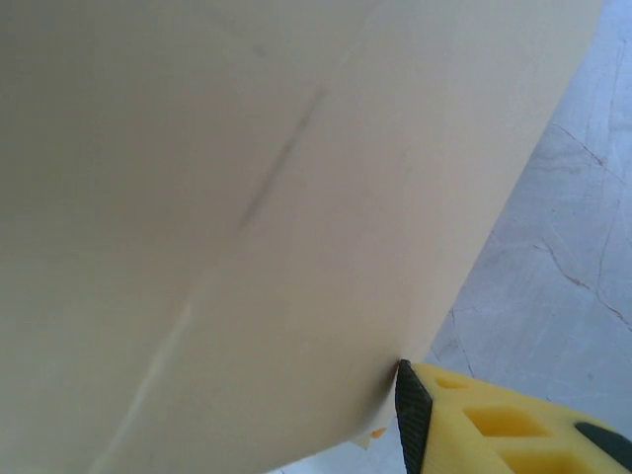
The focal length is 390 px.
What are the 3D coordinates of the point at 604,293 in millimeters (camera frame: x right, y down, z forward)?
(126, 24, 165)

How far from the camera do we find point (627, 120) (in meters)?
0.17

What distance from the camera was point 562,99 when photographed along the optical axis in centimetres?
16.9

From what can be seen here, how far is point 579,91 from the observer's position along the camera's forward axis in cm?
17.1

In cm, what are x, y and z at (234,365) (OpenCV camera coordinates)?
(-1.4, 2.3, 7.0)

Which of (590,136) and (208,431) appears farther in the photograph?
(590,136)

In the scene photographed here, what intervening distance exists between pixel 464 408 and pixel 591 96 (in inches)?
6.67

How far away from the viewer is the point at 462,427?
62 millimetres

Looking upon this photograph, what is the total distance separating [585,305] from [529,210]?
47 mm

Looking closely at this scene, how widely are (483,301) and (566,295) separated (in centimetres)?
3.7

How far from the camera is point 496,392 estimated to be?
7.3 centimetres

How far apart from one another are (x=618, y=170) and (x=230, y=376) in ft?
0.62

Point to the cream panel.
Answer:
(246, 197)

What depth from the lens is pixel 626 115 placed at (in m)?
0.17

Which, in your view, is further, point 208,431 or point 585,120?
point 585,120

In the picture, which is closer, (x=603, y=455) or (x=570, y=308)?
(x=603, y=455)

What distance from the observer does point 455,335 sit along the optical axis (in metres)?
0.16

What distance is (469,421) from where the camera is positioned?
0.213 ft
